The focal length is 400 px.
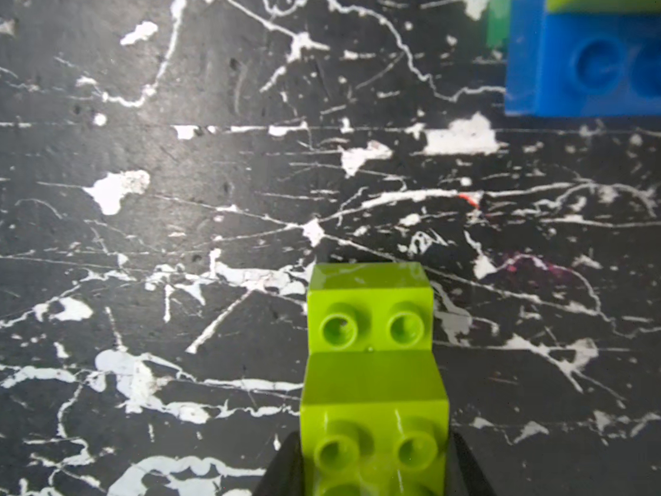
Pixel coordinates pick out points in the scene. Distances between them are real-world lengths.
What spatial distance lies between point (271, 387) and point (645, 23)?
0.132 m

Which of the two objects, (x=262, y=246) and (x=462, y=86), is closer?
(x=462, y=86)

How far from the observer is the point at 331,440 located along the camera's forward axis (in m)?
0.082

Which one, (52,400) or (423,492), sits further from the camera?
(52,400)

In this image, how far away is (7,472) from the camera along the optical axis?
0.533 ft

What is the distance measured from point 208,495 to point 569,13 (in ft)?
0.570

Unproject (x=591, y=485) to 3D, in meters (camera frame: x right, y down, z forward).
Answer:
(0.093, 0.078, 0.134)

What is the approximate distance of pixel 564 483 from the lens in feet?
0.444

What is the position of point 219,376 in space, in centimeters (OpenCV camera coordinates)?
(-3.6, 3.9, 13.9)

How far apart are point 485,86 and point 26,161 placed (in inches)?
5.20

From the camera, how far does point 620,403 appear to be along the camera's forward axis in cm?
12.4

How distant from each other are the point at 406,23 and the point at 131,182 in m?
0.088

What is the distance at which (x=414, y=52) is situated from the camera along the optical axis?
0.332ft

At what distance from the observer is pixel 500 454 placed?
0.135 meters

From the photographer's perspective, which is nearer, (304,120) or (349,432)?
(349,432)

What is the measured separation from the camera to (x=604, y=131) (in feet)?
0.328

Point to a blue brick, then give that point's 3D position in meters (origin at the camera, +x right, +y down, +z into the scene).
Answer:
(622, 65), at (0.048, -0.028, 0.058)

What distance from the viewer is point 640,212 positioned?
10.5 centimetres
